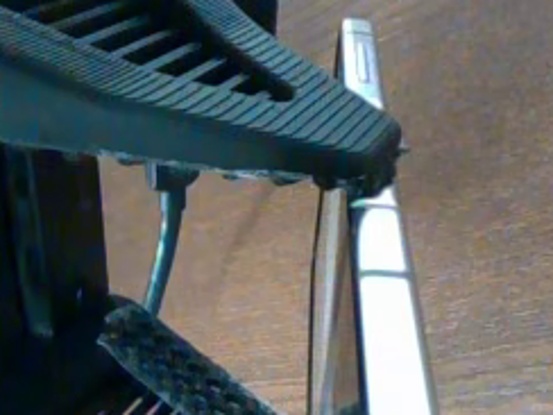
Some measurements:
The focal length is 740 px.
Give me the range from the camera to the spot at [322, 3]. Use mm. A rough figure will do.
In camera coordinates, the spot at [322, 3] has a depth of 359 mm.
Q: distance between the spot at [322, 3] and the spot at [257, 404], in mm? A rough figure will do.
Measured point to point, the spot at [322, 3] and the spot at [257, 404] are 244 mm apart.
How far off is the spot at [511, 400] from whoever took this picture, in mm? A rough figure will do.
The distance between the camera and the spot at [511, 400] comes out to 227 mm.
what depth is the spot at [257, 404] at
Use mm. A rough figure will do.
The depth of the spot at [257, 404] is 160 mm.
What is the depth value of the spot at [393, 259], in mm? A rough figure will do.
Seen from the camera, the spot at [393, 259] lies at a depth of 89 mm.
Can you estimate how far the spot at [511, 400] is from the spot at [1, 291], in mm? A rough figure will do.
In the real scene, the spot at [1, 291] and the spot at [511, 400] are separated by 152 mm, point to point.
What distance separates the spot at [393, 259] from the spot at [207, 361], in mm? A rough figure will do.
From the spot at [393, 259] to the spot at [207, 361] it is 93 mm.
